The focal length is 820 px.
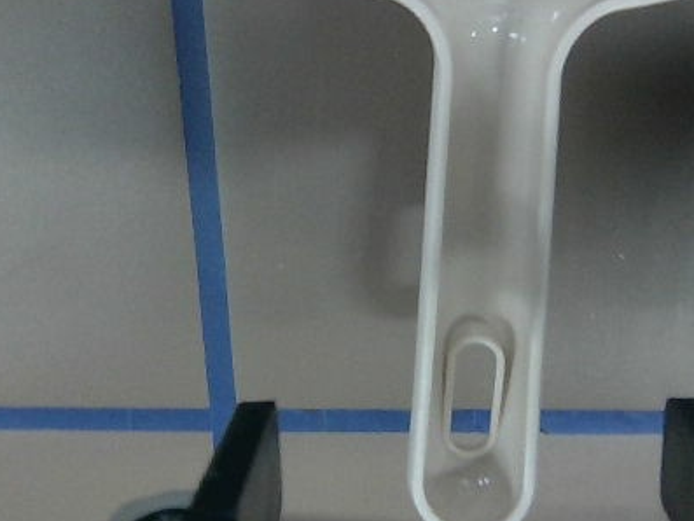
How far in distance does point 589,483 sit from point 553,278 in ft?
0.27

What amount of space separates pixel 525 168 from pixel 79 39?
0.503ft

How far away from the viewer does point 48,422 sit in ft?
1.02

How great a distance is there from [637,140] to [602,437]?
0.11 meters

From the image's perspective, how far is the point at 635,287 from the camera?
27.4 cm

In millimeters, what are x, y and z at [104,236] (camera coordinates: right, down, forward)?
(-82, -8, 285)

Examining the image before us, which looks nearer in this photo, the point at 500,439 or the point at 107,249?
the point at 500,439

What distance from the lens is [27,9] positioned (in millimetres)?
262

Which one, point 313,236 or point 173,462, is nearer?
point 313,236

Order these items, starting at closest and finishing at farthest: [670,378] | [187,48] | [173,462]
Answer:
[187,48]
[670,378]
[173,462]

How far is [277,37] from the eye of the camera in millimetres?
257

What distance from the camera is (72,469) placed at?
317mm

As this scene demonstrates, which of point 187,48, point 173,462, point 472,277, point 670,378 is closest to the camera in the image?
point 472,277

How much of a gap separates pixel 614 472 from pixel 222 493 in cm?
22.0

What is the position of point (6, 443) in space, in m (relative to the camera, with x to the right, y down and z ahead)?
(-0.125, 0.067, 0.316)

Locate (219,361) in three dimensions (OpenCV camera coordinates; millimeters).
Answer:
(-45, 36, 297)

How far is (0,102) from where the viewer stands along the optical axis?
273 millimetres

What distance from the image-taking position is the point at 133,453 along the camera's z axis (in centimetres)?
31.2

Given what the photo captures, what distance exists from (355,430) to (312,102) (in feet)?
0.39

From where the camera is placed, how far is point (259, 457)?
0.13 meters

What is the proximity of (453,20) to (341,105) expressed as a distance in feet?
0.23

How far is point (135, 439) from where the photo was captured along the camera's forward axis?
31.0 centimetres
